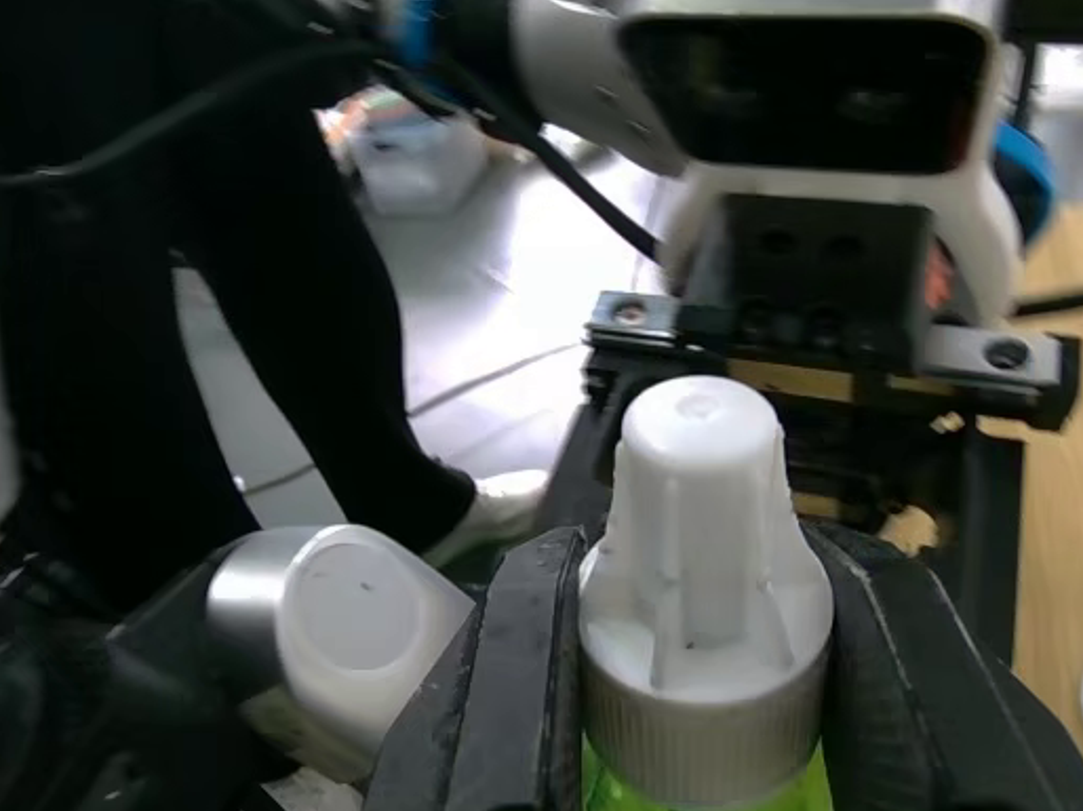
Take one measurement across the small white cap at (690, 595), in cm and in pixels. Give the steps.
Physical size ~ 2.4 cm
Edge pixels: (582, 595), (831, 595)
Size in the image = 831 - 582 = 249 px
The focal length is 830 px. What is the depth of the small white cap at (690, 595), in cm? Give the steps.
Distance = focal length * physical size / size in the image = 830 * 2.4 / 249 = 8.0 cm
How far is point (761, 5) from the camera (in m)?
0.091
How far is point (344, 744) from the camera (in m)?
0.279
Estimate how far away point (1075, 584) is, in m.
0.342
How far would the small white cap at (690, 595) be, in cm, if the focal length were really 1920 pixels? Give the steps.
Distance = focal length * physical size / size in the image = 1920 * 2.4 / 249 = 18.5 cm
